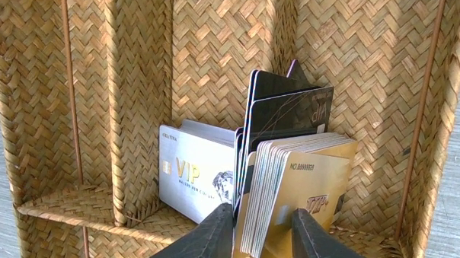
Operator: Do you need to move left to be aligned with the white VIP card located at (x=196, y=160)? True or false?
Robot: True
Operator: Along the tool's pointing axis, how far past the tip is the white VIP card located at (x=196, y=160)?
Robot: 4.8 centimetres or so.
